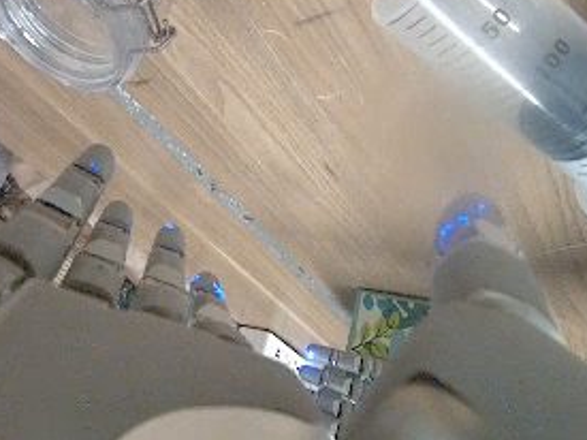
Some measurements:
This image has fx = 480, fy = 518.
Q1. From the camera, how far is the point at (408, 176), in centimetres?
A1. 37.4 cm

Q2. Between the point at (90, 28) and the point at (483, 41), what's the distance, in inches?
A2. 6.3 in

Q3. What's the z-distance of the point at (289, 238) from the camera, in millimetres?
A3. 523 mm

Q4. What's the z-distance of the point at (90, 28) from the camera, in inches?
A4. 7.4 in

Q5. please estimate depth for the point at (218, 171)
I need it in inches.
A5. 17.3 in

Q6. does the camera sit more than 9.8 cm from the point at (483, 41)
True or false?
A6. true

